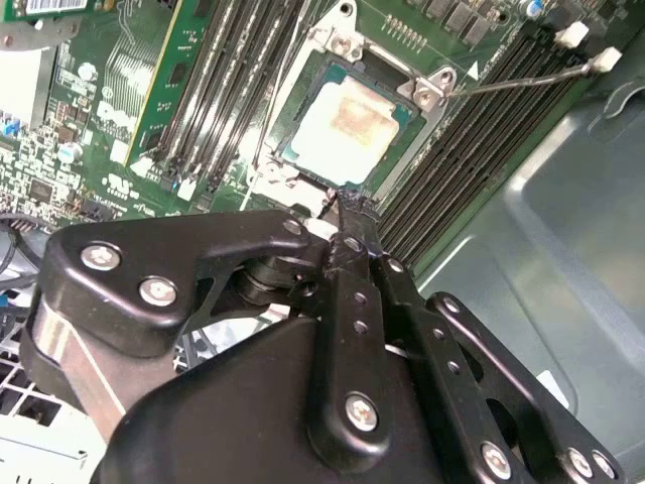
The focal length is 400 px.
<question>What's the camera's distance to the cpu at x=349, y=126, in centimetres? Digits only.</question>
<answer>19.4</answer>
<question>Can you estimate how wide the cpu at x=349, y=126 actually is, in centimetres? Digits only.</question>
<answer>4.3</answer>
